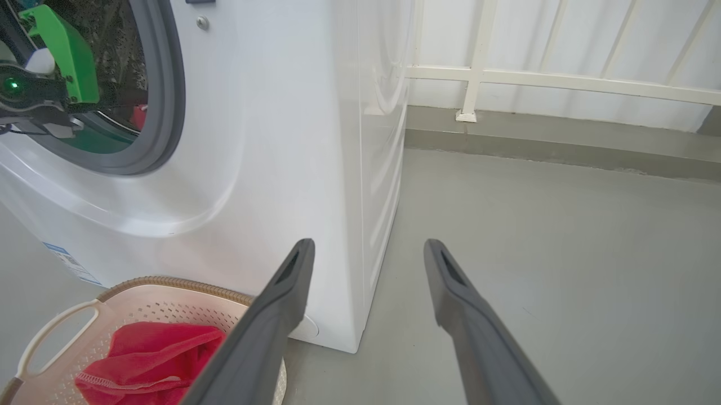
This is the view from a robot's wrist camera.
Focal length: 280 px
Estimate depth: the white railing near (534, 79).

about 93.0 centimeters

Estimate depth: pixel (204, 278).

about 39.7 centimeters

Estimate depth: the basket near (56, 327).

about 34.3 centimeters

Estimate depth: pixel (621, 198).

about 79.0 centimeters

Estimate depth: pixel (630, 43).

about 83.7 centimeters

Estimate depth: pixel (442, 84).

about 107.3 centimeters

